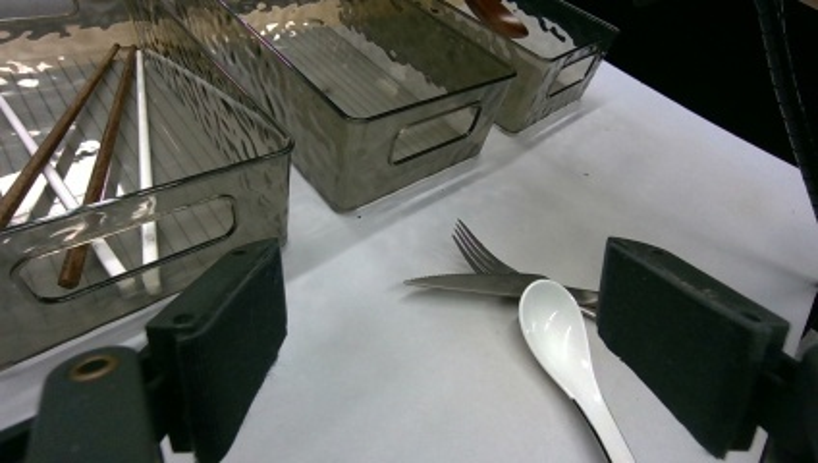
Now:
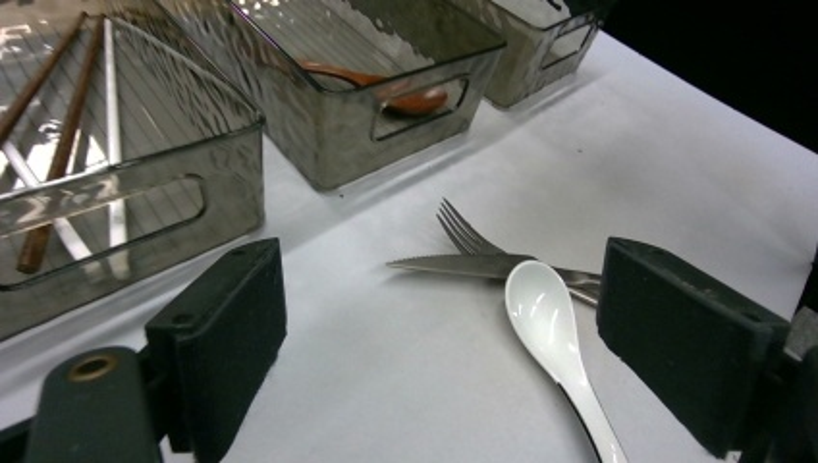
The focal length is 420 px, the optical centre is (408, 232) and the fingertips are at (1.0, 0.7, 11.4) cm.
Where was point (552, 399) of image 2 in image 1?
[566, 415]
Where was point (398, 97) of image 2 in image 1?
[415, 123]
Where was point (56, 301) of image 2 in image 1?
[92, 315]
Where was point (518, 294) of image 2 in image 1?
[531, 311]
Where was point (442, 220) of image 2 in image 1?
[457, 241]
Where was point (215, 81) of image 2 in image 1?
[244, 109]
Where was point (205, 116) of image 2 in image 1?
[232, 142]
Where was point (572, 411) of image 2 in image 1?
[587, 427]
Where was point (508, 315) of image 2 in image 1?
[522, 332]
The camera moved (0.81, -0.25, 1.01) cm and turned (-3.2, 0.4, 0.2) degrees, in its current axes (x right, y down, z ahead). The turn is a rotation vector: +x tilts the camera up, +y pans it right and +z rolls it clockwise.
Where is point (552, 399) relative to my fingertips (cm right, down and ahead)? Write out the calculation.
Match in image 1: (566, 415)
Lens distortion: small
Without the rotation = (566, 415) rotated by (3.2, -0.4, -0.2) degrees = (560, 387)
Parallax in y = 387 - 399 = -12 px
Pixels from centre = 387 - 232 = 155 px
Depth = (focal length × move down - pixels from centre × move ahead) / parallax = (420 × (-0.25) - 155 × 1.01) / (-12) = (-105 - 156.55) / (-12) = -261.55 / (-12) = 21.8 cm
Right of the camera = (x - centre x) × depth / focal length = (552 - 408) × 21.8 / 420 = 7.5 cm
Down from the camera = (y - centre y) × depth / focal length = (399 - 232) × 21.8 / 420 = 8.7 cm
Offset = (right, down, depth) - fingertips = (7.5, 8.7, 21.8) - (1.0, 0.7, 11.4) = (6.5, 8.0, 10.4) cm
If I closed now, would that point be between the fingertips? no
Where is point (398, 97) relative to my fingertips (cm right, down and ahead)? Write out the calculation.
Match in image 1: (415, 123)
Lens distortion: small
Without the rotation = (415, 123) rotated by (3.2, -0.4, -0.2) degrees = (412, 98)
Parallax in x = 412 - 398 = 14 px
Pixels from centre = 412 - 408 = 4 px
Depth = (focal length × move right - pixels from centre × move ahead) / parallax = (420 × 0.81 - 4 × 1.01) / 14 = (340.2 - 4.04) / 14 = 336.16 / 14 = 24.0 cm
Right of the camera = (x - centre x) × depth / focal length = (398 - 408) × 24.0 / 420 = -0.6 cm
Down from the camera = (y - centre y) × depth / focal length = (97 - 232) × 24.0 / 420 = -7.7 cm
Offset = (right, down, depth) - fingertips = (-0.6, -7.7, 24.0) - (1.0, 0.7, 11.4) = (-1.6, -8.4, 12.6) cm
If I closed now, would that point be between the fingertips? no
